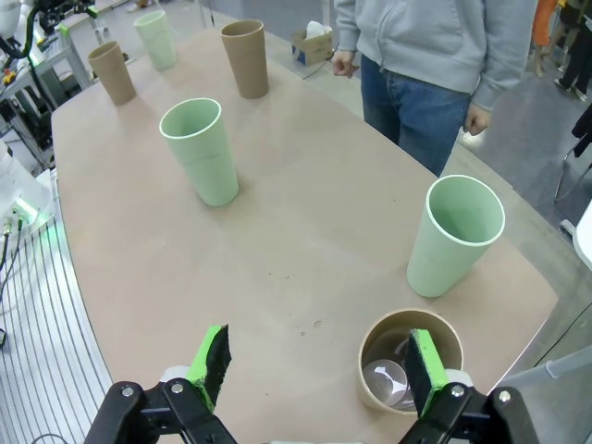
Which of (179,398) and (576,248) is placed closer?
(179,398)

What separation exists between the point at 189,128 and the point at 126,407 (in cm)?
46.0

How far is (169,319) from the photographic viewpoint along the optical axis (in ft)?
1.421

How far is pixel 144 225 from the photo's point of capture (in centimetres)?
52.4

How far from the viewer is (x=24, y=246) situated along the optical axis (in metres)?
0.709

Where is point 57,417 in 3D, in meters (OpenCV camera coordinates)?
(-0.481, 0.368, 0.472)

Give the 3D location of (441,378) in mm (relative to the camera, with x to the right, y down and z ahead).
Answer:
(46, 46, 92)

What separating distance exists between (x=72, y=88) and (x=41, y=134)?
1.541 ft

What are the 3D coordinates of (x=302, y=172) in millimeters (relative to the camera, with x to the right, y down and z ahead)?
(10, -106, 554)

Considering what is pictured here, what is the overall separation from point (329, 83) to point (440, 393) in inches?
93.48

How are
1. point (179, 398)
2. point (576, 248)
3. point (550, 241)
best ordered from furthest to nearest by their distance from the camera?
1. point (550, 241)
2. point (576, 248)
3. point (179, 398)

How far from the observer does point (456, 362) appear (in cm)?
23.2

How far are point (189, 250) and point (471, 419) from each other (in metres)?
0.467

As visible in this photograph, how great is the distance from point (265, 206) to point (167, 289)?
7.79 inches

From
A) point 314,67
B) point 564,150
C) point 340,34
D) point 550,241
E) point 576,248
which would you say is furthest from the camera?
point 314,67

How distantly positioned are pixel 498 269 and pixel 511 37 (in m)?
0.483

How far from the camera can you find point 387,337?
0.986 ft

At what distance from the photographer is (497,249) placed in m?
0.445

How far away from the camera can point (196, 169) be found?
1.469 feet

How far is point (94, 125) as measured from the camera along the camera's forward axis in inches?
28.01

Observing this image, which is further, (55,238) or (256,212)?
(55,238)

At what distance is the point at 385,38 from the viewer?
25.68 inches

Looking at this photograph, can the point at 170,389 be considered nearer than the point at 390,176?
Yes
